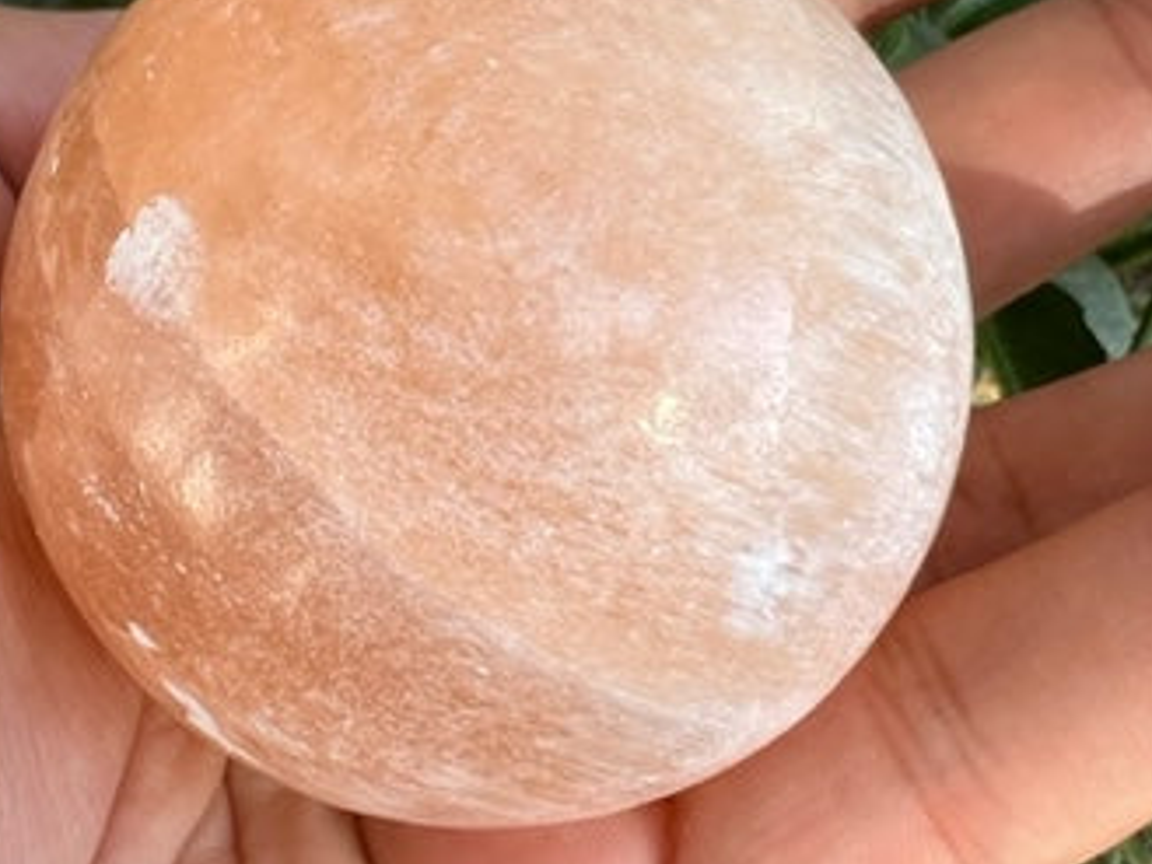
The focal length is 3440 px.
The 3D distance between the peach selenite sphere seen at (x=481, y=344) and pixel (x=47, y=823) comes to fifty-eight millimetres.
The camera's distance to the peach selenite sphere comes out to two hundred nineteen millimetres.
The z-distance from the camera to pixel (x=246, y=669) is two hundred twenty-eight millimetres.
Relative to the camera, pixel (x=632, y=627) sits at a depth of two hundred twenty-three millimetres.
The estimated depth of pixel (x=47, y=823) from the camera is two hundred fifty-two millimetres.
